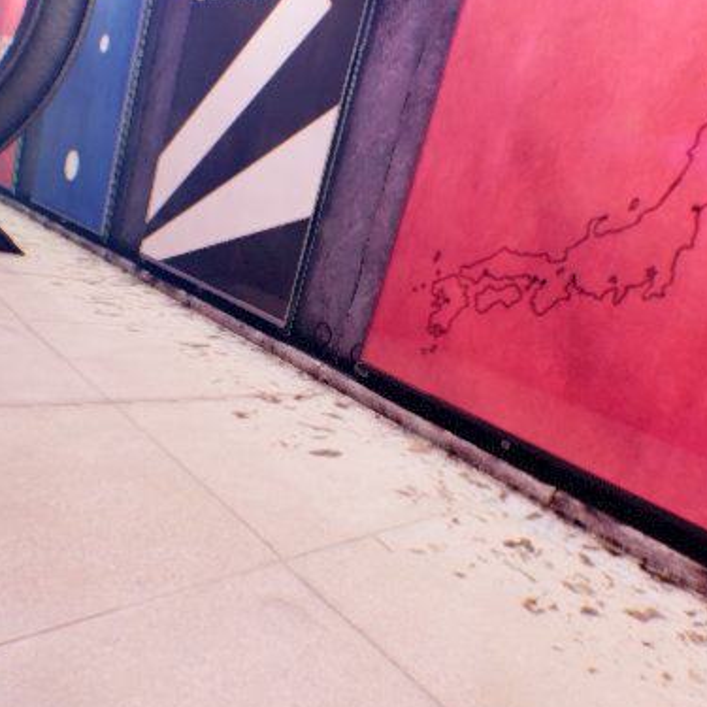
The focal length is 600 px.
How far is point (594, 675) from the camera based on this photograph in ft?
7.13

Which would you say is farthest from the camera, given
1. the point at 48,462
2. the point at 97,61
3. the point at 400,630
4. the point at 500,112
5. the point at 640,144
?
the point at 97,61

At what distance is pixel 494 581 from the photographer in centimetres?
259

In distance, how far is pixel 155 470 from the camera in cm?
266

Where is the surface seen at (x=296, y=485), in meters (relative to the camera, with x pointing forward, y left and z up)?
(2.92, 0.28, -0.63)

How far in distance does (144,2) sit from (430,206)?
5.08 meters

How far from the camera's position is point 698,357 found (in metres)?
3.05

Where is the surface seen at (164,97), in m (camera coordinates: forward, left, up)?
(6.73, 2.17, 2.94)

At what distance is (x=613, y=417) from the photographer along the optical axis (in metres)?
3.31

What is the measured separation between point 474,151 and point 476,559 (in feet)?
8.25

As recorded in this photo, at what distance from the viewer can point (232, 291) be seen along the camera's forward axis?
5573 millimetres

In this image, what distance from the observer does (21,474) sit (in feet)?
7.63

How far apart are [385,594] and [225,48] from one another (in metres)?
5.38

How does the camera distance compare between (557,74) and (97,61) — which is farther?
(97,61)

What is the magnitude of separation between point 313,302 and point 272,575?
3127 millimetres

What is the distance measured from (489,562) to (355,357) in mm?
2280

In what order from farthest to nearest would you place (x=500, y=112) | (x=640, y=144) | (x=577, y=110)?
(x=500, y=112), (x=577, y=110), (x=640, y=144)

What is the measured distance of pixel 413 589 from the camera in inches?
92.9

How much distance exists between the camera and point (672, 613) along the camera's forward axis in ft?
9.09

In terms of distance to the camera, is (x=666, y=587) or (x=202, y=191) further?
(x=202, y=191)

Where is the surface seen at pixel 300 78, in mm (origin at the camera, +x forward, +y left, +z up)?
(5013, 456, 2327)

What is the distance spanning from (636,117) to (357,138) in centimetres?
216

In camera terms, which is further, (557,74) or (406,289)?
(406,289)
